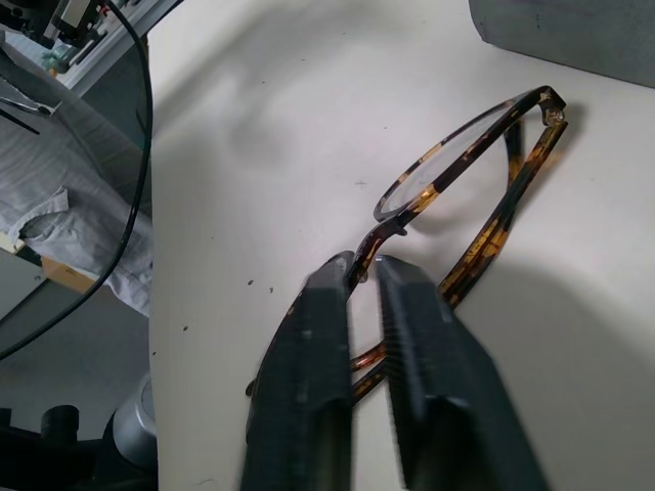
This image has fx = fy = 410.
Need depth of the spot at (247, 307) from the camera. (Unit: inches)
6.7 inches
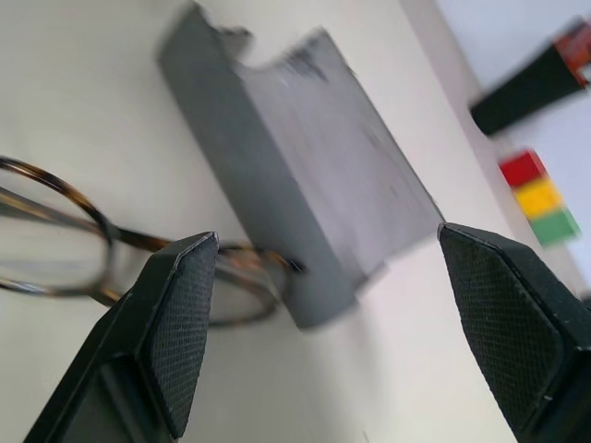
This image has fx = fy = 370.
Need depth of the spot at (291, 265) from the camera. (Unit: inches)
6.7 inches
